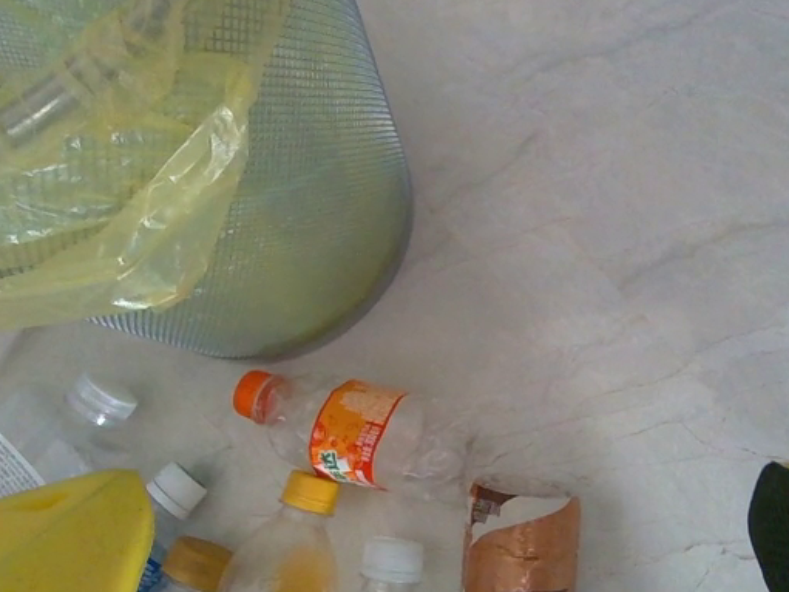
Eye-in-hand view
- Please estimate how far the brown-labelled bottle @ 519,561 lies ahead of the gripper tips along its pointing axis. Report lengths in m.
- The forward distance from the fingertips along the tool axis to the brown-labelled bottle @ 519,561 is 0.128 metres.
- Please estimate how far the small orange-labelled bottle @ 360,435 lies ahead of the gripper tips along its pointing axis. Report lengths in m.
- The forward distance from the fingertips along the tool axis to the small orange-labelled bottle @ 360,435 is 0.183 metres.
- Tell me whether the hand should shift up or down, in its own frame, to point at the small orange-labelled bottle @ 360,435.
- In the gripper's own frame, pointing straight at the small orange-labelled bottle @ 360,435 requires the gripper to move down.
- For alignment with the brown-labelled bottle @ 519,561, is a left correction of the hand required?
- No.
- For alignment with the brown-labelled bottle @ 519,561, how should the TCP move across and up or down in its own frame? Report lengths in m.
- The alignment correction needed for the brown-labelled bottle @ 519,561 in the gripper's frame is 0.035 metres right and 0.178 metres down.
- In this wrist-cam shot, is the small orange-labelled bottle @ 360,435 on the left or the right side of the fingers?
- Compared with the jaws, the small orange-labelled bottle @ 360,435 is off to the left.
